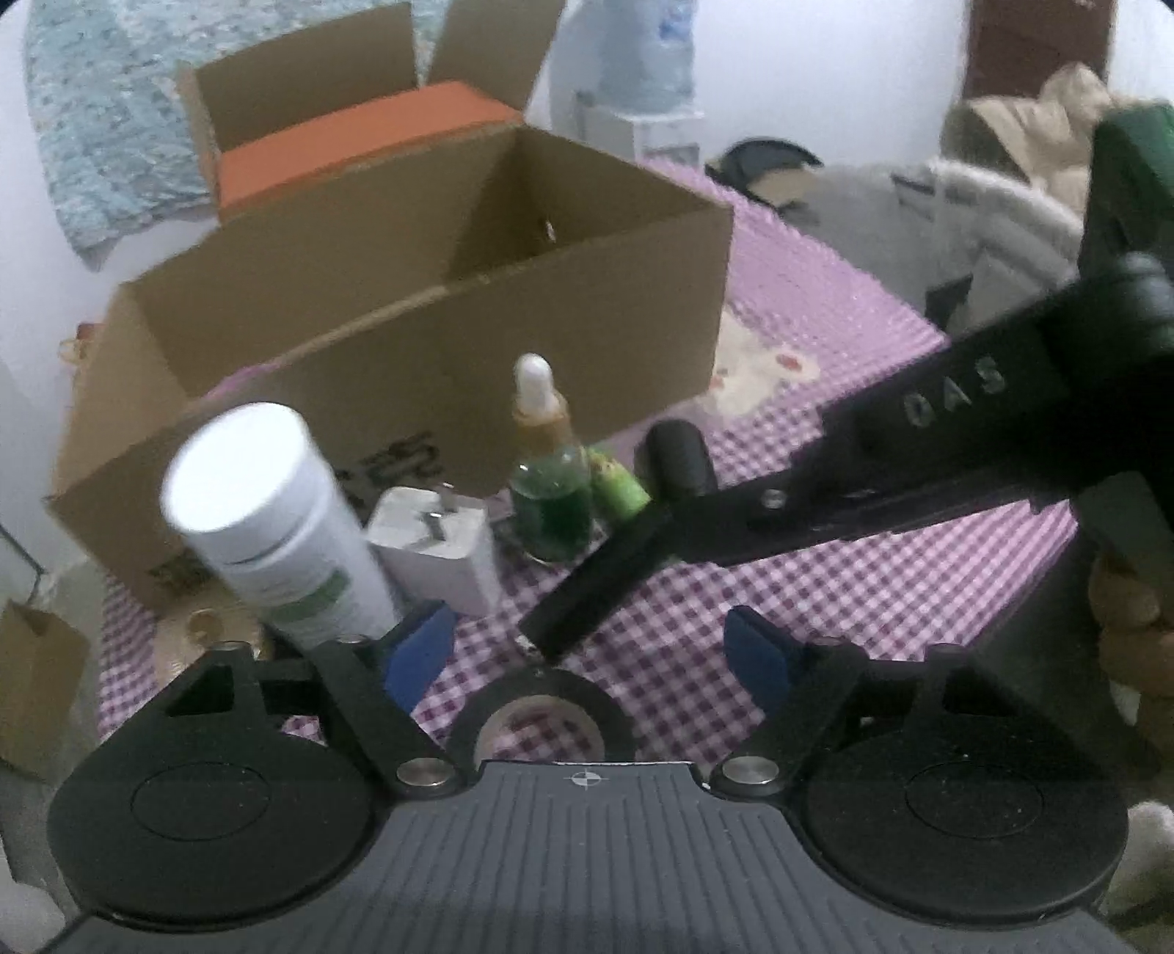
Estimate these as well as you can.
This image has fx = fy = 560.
After mirroring the image left-to-right, would the black tape roll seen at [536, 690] sit to the right or left of the white bottle seen at [254, 498]?
Answer: left
To drop the white bottle seen at [254, 498] out of the shot soonest, which way should the camera pan, right or left?
Answer: right
Turned upside down by a half turn, would the image show the cardboard box seen at [389, 293] in its right half?
Answer: yes
If you crop this photo a little at a time from the top edge, which of the black tape roll or the green dropper bottle seen at [552, 475] gets cut off first?
Answer: the green dropper bottle
